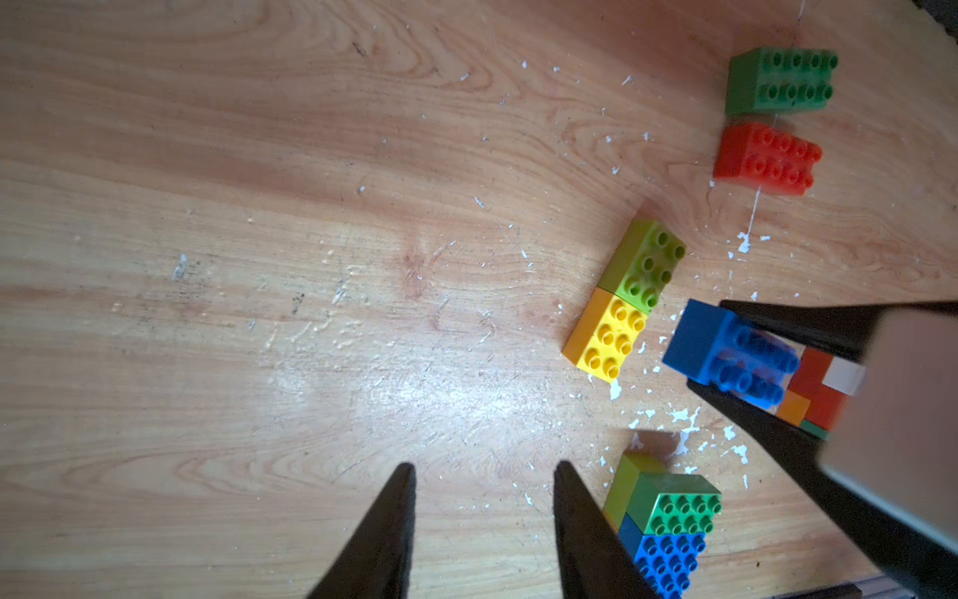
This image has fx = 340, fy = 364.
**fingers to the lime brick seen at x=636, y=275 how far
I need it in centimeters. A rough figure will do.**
16

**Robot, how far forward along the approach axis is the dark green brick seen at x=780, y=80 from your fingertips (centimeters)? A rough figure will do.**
17

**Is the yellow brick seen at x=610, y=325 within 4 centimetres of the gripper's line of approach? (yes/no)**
no

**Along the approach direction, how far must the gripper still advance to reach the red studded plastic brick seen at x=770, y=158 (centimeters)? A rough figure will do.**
17

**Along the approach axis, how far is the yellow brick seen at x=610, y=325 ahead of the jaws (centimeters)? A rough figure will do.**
11

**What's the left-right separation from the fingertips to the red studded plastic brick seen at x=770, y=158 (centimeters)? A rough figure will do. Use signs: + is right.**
18

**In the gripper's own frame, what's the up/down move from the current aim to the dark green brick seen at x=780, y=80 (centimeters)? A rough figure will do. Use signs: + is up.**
10

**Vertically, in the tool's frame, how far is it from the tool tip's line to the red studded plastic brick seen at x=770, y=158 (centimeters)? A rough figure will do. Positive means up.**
6

